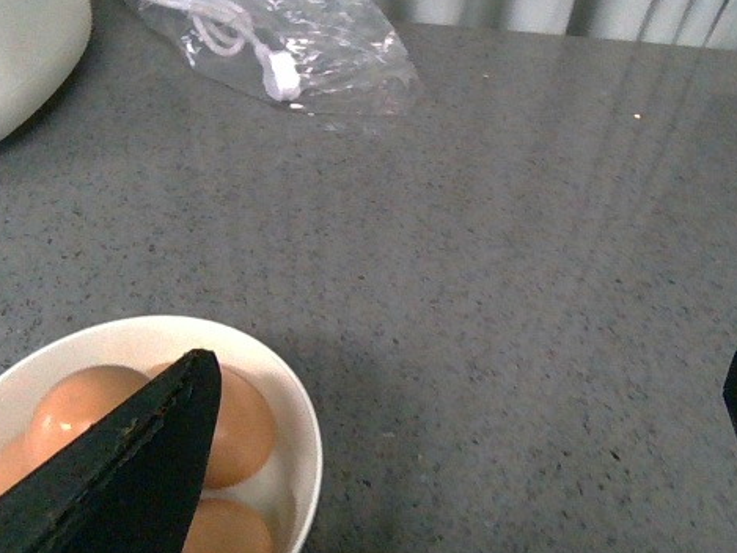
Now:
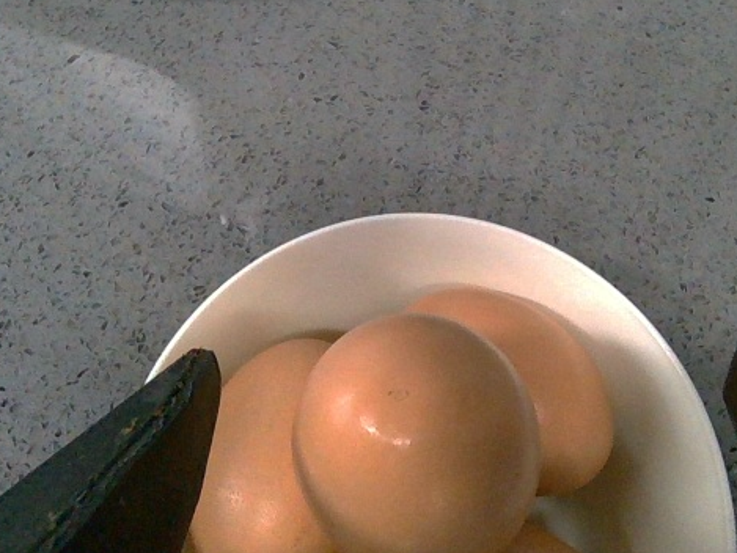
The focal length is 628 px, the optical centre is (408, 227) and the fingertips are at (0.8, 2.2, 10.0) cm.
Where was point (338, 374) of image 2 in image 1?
[44, 409]
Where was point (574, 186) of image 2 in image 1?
[266, 285]
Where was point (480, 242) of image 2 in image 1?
[175, 331]
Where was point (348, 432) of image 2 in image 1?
[50, 437]
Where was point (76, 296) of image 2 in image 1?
out of view
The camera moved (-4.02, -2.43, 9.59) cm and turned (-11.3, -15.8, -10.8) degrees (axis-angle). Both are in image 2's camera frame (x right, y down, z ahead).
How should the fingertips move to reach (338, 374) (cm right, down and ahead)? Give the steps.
Match in image 1: (44, 409)
Lens distortion: small
Without the rotation = (44, 409) rotated by (11.3, 15.8, 10.8) degrees = (241, 222)
Parallax in y = 222 - 374 = -152 px
Pixels from centre = 222 - 227 = -5 px
Depth = (focal length * move down - pixels from centre * move ahead) / parallax = (628 * (-2.43) - (-5) * 9.59) / (-152) = (-1526.04 - (-47.95)) / (-152) = -1478.09 / (-152) = 9.7 cm
Right of the camera = (x - centre x) * depth / focal length = (338 - 408) * 9.7 / 628 = -1.1 cm
Down from the camera = (y - centre y) * depth / focal length = (374 - 227) * 9.7 / 628 = 2.3 cm
From the fingertips = (right, down, depth) - fingertips = (-1.1, 2.3, 9.7) - (0.8, 2.2, 10.0) = (-1.9, 0.1, -0.3) cm
Between the fingers? yes
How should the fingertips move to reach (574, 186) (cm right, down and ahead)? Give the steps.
Match in image 1: (266, 285)
Lens distortion: small
Without the rotation = (266, 285) rotated by (11.3, 15.8, 10.8) degrees = (444, 150)
Parallax in x = 444 - 574 = -130 px
Pixels from centre = 444 - 408 = 36 px
Depth = (focal length * move right - pixels from centre * move ahead) / parallax = (628 * (-4.02) - 36 * 9.59) / (-130) = (-2524.56 - 345.24) / (-130) = -2869.8 / (-130) = 22.1 cm
Right of the camera = (x - centre x) * depth / focal length = (574 - 408) * 22.1 / 628 = 5.8 cm
Down from the camera = (y - centre y) * depth / focal length = (186 - 227) * 22.1 / 628 = -1.4 cm
From the fingertips = (right, down, depth) - fingertips = (5.8, -1.4, 22.1) - (0.8, 2.2, 10.0) = (5.0, -3.6, 12.1) cm
Between the fingers? no
